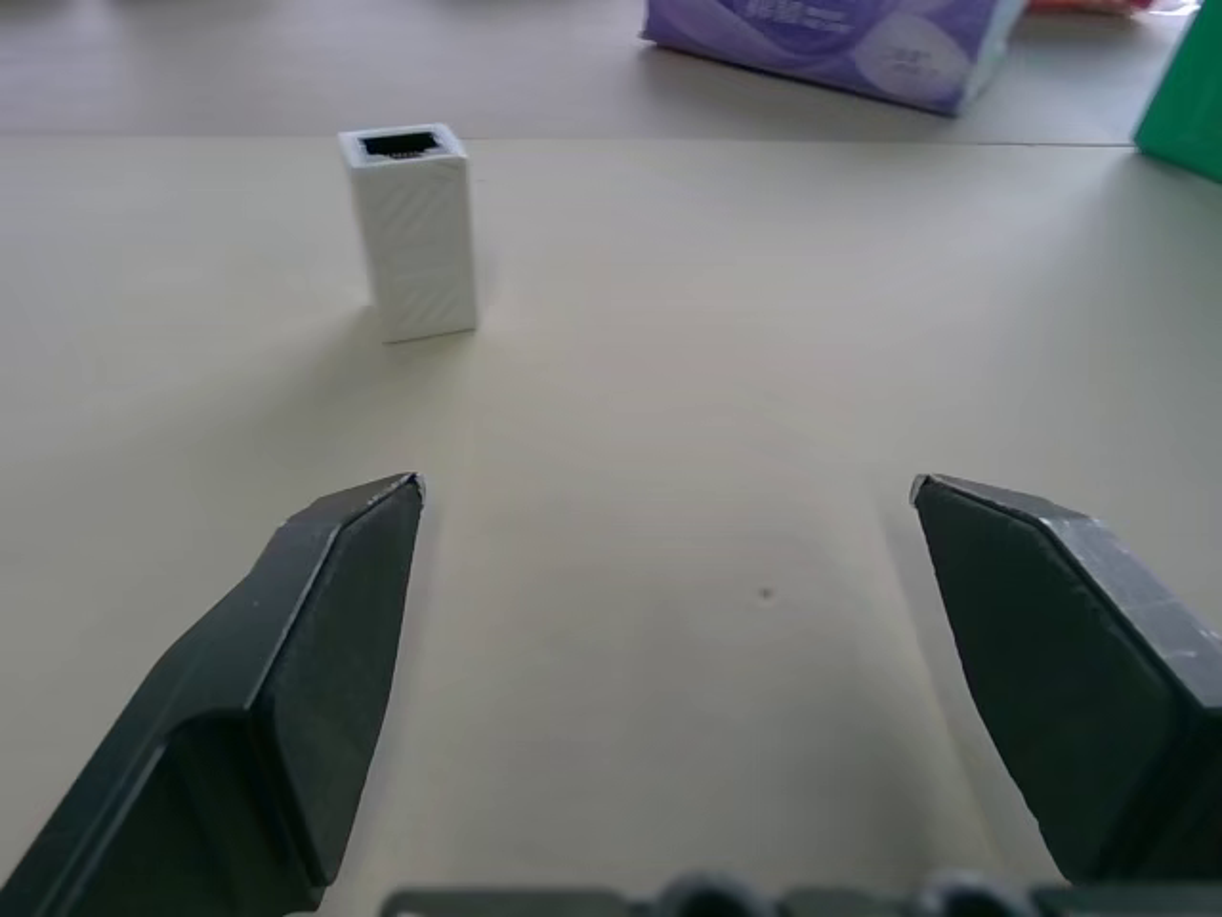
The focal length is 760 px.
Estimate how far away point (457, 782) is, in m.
0.089
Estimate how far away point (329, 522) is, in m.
0.079
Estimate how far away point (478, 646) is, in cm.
10.2
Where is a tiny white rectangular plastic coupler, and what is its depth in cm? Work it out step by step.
Pixel: (413, 232)
Opposite edges: (398, 127), (443, 334)
Span in the image = √((443 - 398)² + (334 - 127)²) = 212 px
Physical span ≈ 4.0 cm
Depth = focal length × physical span / span in the image = 760 × 4.0 / 212 = 14.3 cm
